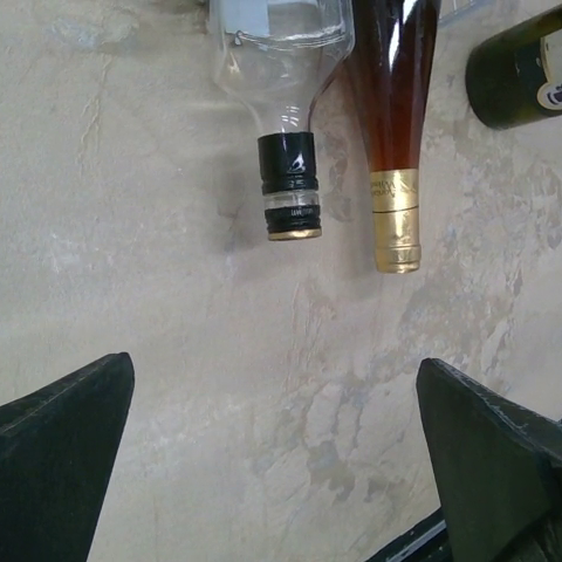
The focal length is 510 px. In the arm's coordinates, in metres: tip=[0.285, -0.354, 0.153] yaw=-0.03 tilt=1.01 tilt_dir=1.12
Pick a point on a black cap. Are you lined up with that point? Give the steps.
Black cap: pixel (287, 152)
Spot straight below the gripper: (139, 338)
Error right in the image ≈ 0.054 m
Error up in the image ≈ 0.094 m
Image right, in the arm's axes = (cos(yaw), sin(yaw)) = (cos(-0.03), sin(-0.03)) = (1.000, -0.030)
Image up, in the arm's axes = (-sin(yaw), cos(yaw)) = (0.030, 1.000)
Move = error right * image right + error up * image up = 0.054 * (1.000, -0.030) + 0.094 * (0.030, 1.000) = (0.057, 0.092) m
New position = tip + move = (0.285, -0.354) + (0.057, 0.092) = (0.342, -0.262) m
Distance to move = sqrt(0.057^2 + 0.092^2) = 0.108 m
Lined up (within 0.02 m)? 0.108 >= 0.02, so no
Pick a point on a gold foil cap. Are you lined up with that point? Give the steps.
Gold foil cap: pixel (393, 184)
Spot straight below the gripper: (139, 338)
Error right in the image ≈ 0.136 m
Error up in the image ≈ 0.091 m
Image right, in the arm's axes = (cos(yaw), sin(yaw)) = (cos(-0.03), sin(-0.03)) = (1.000, -0.030)
Image up, in the arm's axes = (-sin(yaw), cos(yaw)) = (0.030, 1.000)
Move = error right * image right + error up * image up = 0.136 * (1.000, -0.030) + 0.091 * (0.030, 1.000) = (0.139, 0.087) m
New position = tip + move = (0.285, -0.354) + (0.139, 0.087) = (0.424, -0.267) m
Distance to move = sqrt(0.139^2 + 0.087^2) = 0.164 m
Lined up (within 0.02 m)? 0.164 >= 0.02, so no
